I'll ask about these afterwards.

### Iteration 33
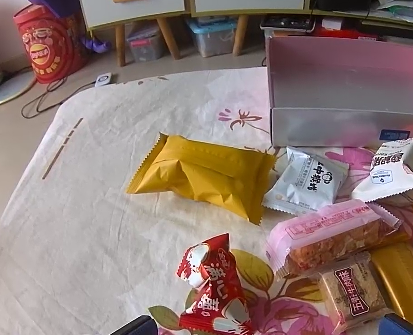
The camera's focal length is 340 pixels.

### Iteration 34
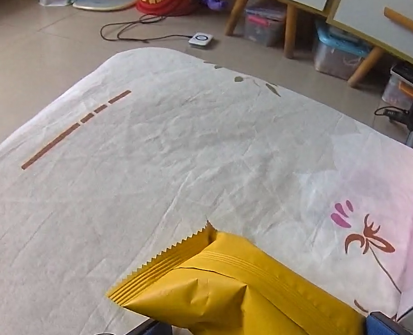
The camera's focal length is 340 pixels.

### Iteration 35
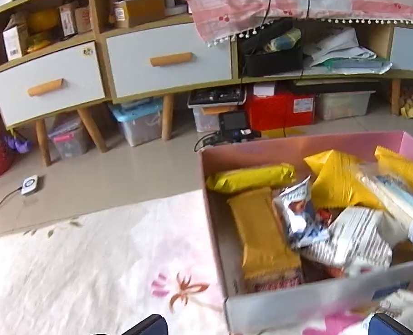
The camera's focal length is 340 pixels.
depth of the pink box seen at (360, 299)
0.213 meters
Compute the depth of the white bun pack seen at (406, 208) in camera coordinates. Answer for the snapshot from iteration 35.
0.224 meters
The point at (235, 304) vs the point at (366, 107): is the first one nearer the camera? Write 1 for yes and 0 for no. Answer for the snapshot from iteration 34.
1
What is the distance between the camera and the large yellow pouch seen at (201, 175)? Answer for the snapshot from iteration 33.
0.272 meters
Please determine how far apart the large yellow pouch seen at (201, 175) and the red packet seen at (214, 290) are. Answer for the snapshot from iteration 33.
0.100 meters
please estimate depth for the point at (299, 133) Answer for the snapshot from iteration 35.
1.110 meters
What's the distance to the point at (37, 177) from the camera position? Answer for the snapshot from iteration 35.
1.073 meters
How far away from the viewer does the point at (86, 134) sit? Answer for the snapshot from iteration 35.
1.147 meters
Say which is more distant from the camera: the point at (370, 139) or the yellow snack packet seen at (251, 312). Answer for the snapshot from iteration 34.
The point at (370, 139)
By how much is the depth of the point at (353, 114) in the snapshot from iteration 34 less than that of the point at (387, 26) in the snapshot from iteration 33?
0.140 meters
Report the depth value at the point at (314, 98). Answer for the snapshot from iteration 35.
1.107 meters
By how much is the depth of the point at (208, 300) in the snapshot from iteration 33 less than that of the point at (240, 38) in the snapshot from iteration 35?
0.775 meters
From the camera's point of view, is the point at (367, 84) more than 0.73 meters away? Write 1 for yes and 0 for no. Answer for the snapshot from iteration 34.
1
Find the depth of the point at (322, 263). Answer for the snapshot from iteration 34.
0.183 meters
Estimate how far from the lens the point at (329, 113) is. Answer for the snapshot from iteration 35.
1.166 meters
